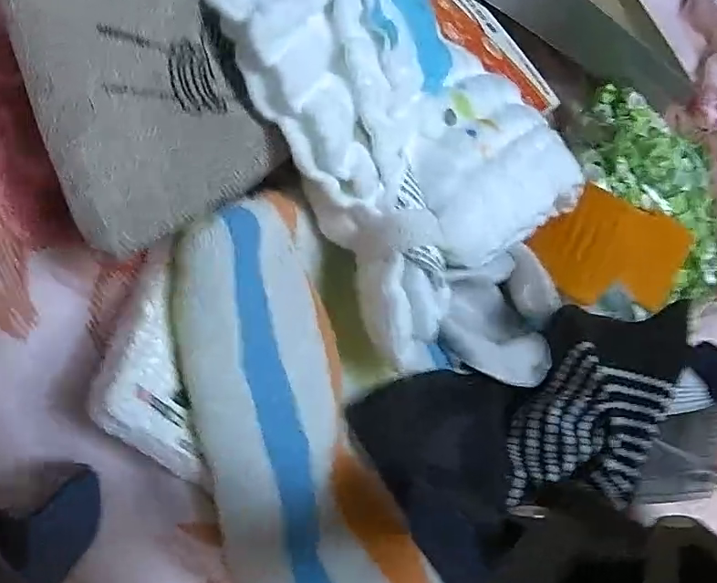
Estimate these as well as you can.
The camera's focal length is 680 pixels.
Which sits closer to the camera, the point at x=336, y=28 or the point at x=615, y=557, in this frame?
point at x=615, y=557

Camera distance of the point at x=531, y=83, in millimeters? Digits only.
301

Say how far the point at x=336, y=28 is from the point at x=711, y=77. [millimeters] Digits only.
495

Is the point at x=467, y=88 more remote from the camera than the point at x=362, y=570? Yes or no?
yes

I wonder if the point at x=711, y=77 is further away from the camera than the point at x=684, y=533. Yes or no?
yes

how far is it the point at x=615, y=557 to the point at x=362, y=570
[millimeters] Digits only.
81

